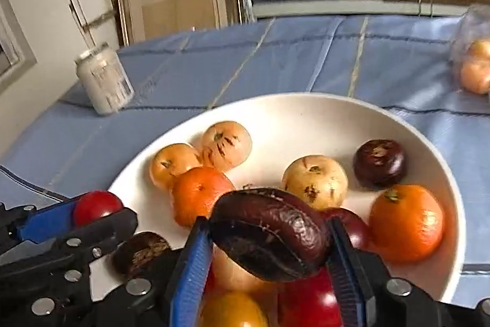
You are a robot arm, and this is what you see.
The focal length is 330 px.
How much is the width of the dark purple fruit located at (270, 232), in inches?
approx. 1.7 inches
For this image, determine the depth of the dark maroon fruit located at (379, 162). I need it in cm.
approx. 21.8 centimetres
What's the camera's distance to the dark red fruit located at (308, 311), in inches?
approx. 5.6 inches
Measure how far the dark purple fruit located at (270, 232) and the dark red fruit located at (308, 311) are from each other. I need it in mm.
approx. 68 millimetres
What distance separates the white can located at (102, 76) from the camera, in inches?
approx. 15.4 inches
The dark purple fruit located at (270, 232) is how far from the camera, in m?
approx. 0.104 metres
